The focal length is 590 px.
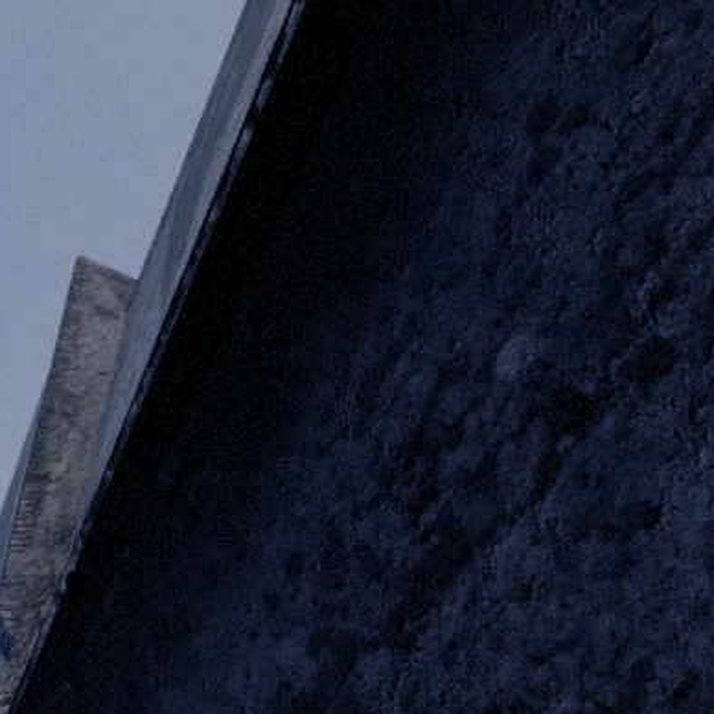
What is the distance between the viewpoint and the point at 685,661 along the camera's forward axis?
86.1 inches

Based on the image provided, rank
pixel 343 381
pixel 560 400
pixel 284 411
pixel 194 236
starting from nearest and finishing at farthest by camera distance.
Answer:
pixel 560 400 < pixel 343 381 < pixel 284 411 < pixel 194 236

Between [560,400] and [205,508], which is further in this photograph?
[205,508]

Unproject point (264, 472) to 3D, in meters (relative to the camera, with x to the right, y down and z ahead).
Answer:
(-0.48, 0.58, 3.04)

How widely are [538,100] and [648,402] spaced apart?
1.17m

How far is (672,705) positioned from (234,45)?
24.6 ft

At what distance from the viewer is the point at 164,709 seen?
3592mm

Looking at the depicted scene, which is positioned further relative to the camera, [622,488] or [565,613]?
[565,613]

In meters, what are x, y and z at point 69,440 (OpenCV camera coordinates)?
(-2.99, 0.85, 5.99)

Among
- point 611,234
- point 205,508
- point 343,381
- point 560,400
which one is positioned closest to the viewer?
point 611,234

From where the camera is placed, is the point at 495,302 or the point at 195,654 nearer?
the point at 495,302

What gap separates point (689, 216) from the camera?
2018 millimetres

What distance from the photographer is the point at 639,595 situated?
2.24 m

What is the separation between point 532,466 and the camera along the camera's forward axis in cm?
237

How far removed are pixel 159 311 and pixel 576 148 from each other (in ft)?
11.6

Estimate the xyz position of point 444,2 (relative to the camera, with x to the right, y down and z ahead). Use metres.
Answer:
(0.35, -1.46, 2.33)

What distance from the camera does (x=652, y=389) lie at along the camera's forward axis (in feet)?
7.00

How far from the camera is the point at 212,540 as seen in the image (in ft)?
10.7

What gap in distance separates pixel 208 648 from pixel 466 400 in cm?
211

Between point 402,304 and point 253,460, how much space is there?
3.85ft

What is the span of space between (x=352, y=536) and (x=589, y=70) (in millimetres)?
2171

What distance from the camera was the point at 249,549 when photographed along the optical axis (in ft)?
10.3

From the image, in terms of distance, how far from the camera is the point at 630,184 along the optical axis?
6.85 feet
